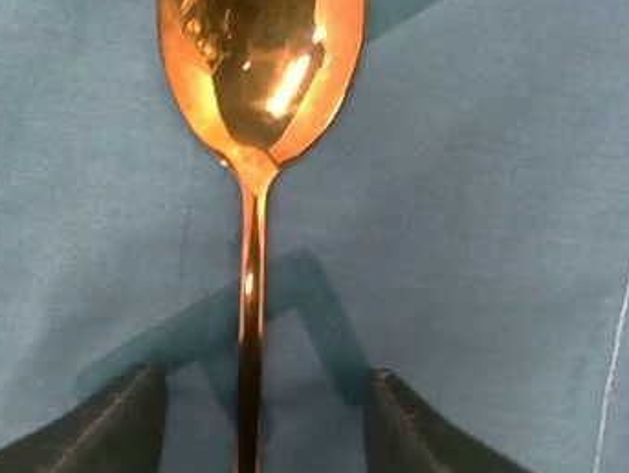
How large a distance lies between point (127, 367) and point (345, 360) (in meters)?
0.045

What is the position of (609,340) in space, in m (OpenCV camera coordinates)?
(0.064, 0.023, 0.156)

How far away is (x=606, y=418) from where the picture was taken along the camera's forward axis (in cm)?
15.6

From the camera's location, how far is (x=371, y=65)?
0.149 metres

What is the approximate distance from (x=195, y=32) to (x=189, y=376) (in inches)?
2.63

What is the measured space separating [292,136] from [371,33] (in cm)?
2.8

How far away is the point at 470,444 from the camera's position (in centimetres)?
9.8

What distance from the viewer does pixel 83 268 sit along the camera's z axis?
0.463 ft

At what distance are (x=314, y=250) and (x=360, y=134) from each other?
0.083ft

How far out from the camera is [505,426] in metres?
0.153

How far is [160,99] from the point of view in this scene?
5.64 inches

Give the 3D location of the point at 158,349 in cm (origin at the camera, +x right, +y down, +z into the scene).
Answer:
(-3.2, 2.3, 14.3)

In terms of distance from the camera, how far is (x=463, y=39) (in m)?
0.151

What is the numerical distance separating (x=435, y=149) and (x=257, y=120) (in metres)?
0.038

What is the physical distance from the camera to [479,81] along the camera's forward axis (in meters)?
0.152

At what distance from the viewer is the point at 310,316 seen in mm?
147

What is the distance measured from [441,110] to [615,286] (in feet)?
0.176

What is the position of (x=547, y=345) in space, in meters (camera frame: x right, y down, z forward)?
(0.050, 0.024, 0.154)
